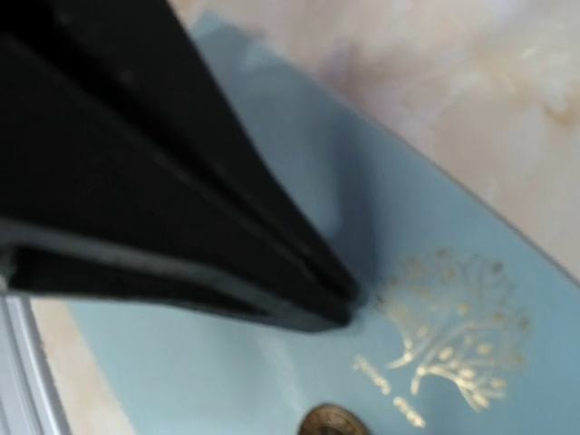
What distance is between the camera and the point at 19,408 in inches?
6.62

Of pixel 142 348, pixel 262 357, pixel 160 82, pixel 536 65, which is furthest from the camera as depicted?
pixel 142 348

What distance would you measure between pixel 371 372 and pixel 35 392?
5.53 inches

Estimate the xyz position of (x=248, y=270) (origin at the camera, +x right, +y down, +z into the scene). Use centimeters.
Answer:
(-0.5, 0.8, 6.7)

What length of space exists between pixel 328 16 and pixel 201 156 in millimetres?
67

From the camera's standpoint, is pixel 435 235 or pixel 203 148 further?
pixel 435 235

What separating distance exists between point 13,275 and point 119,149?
44 mm

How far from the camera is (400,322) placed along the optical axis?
90mm

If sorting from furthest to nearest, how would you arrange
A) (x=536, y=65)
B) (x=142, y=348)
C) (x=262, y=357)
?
(x=142, y=348)
(x=262, y=357)
(x=536, y=65)

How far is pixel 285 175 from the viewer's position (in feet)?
0.360

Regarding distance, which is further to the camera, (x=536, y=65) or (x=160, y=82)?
(x=536, y=65)

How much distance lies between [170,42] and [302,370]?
0.239ft

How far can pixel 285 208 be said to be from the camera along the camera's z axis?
73 mm

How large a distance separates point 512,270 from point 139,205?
6.6cm

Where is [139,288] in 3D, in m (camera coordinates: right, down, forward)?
(-0.028, 0.013, 0.085)

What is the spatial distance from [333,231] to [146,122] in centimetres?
5.2

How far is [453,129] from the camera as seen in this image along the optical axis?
0.090m

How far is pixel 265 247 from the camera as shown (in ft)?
0.228

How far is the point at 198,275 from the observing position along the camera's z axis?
0.065 m

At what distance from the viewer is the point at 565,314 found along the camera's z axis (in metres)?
0.074

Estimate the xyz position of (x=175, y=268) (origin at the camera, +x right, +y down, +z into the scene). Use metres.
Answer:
(-0.015, 0.007, 0.062)

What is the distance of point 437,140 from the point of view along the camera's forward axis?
0.300 ft

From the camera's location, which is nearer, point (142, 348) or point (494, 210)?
point (494, 210)
